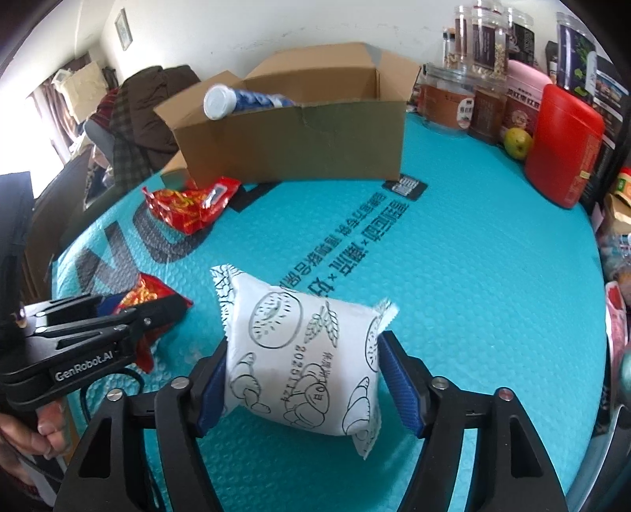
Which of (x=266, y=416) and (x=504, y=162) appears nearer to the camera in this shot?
(x=266, y=416)

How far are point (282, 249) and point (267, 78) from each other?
0.338 meters

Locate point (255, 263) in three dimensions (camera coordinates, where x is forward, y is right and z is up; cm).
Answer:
(18.2, -4.2, 0.4)

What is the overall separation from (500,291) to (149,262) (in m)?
0.307

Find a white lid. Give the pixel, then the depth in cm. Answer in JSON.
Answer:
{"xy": [219, 102], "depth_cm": 16.2}

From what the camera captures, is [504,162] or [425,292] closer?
[425,292]

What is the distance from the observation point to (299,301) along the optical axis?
102 millimetres

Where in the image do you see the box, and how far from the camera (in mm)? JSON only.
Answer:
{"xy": [300, 138], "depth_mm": 193}

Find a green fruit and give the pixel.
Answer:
(517, 143)

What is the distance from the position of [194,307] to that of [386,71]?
0.346 metres

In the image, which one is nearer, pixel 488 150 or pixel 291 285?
pixel 291 285

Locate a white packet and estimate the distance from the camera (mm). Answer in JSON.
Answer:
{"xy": [308, 374], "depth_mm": 89}

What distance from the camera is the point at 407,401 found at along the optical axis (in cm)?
7.1

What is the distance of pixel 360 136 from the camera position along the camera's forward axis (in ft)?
0.610

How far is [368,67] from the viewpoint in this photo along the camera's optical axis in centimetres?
28.2

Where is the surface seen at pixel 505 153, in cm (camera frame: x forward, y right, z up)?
(25.7, 30.5, 18.1)

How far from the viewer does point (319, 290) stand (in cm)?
16.2

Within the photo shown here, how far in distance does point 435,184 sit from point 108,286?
0.360 m

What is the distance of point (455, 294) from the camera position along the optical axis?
14.6cm

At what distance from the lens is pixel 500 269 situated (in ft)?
0.494

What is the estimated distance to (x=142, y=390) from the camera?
128mm

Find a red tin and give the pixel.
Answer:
(564,150)
